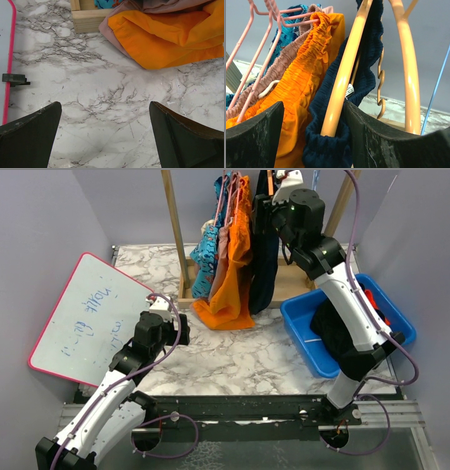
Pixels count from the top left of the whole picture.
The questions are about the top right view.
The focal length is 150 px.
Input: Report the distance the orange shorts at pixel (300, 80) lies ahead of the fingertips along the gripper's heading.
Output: 82 mm
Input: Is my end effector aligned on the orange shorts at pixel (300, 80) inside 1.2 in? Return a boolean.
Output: false
